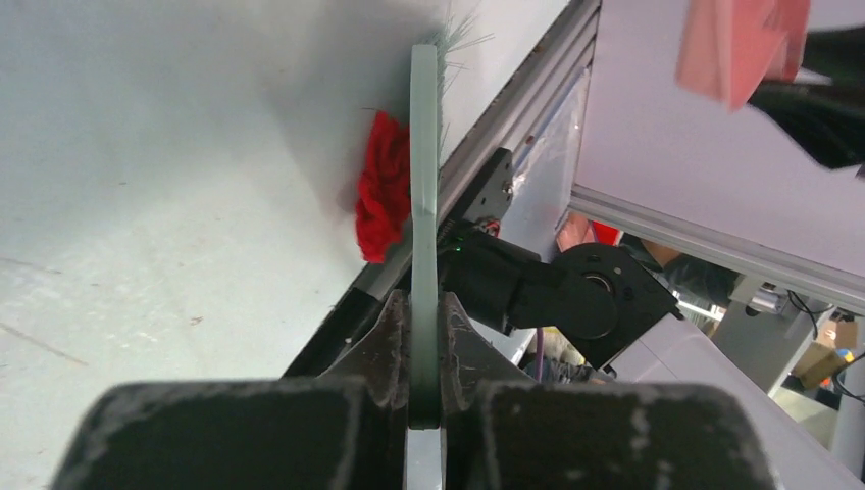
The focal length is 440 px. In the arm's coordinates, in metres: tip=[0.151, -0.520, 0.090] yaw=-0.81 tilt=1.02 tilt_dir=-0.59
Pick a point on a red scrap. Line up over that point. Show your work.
Red scrap: at (383, 208)
Spot straight below the gripper: (272, 226)
Error right in the picture ≈ 0.054 m
Error up in the picture ≈ -0.017 m, after correcting for the viewing angle (in raw pixels, the point is above the landing spot)
Picture right, in the arm's axes = (cos(yaw), sin(yaw)) = (cos(-0.81), sin(-0.81)) = (0.689, -0.724)
Picture up, in the arm's axes = (-sin(yaw), cos(yaw)) = (0.724, 0.689)
Move = error right × picture right + error up × picture up = 0.054 × (0.689, -0.724) + (-0.017) × (0.724, 0.689) = (0.025, -0.051) m
Target = tip + move = (0.151, -0.520) + (0.025, -0.051) = (0.176, -0.571) m
Length of the move = √(0.025² + (-0.051)²) = 0.057 m
Lined up already (within 0.02 m)? 0.057 ≥ 0.02, so no
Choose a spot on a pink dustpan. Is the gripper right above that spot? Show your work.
Pink dustpan: at (743, 38)
Spot straight below the gripper: (272, 226)
Error right in the picture ≈ 0.188 m
Error up in the picture ≈ 0.051 m
Picture right, in the arm's axes = (cos(yaw), sin(yaw)) = (cos(-0.81), sin(-0.81)) = (0.689, -0.724)
Picture up, in the arm's axes = (-sin(yaw), cos(yaw)) = (0.724, 0.689)
Move = error right × picture right + error up × picture up = 0.188 × (0.689, -0.724) + 0.051 × (0.724, 0.689) = (0.166, -0.101) m
Target = tip + move = (0.151, -0.520) + (0.166, -0.101) = (0.317, -0.621) m
Length of the move = √(0.166² + (-0.101)²) = 0.194 m
Lined up (within 0.02 m)? 0.194 ≥ 0.02, so no
